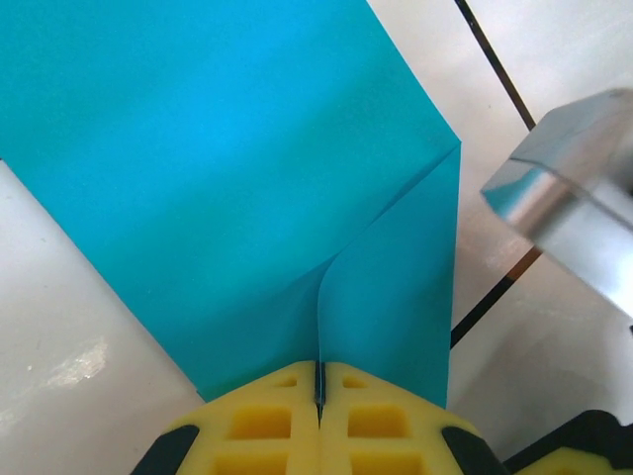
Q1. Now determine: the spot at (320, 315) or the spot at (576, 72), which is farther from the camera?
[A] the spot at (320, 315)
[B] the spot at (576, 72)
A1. [B]

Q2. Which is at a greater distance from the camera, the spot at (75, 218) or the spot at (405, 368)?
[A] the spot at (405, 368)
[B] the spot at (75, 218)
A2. [A]

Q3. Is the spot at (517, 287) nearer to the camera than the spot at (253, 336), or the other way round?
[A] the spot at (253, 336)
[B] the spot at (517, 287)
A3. [A]

